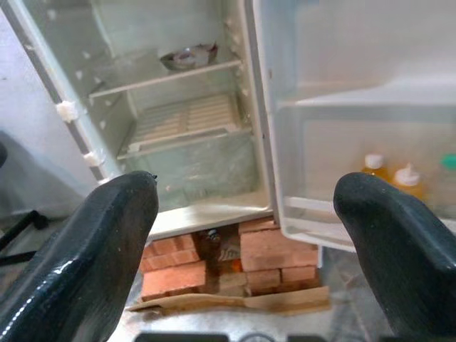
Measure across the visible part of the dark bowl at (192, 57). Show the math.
Actual size ≈ 13.6 cm
Edge pixels: (163, 65), (217, 51)
Size in the image = √((217 - 163)² + (65 - 51)²) = 56 px
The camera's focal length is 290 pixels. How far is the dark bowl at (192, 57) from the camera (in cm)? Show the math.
Distance from the camera = focal length × actual size / size in the image = 290 × 13.6 / 56 = 70.4 cm
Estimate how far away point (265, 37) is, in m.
0.439
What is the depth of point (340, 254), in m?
0.932
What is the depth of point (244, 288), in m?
0.886
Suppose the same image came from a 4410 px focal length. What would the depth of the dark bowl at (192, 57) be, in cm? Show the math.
Distance from the camera = focal length × actual size / size in the image = 4410 × 13.6 / 56 = 1071.0 cm
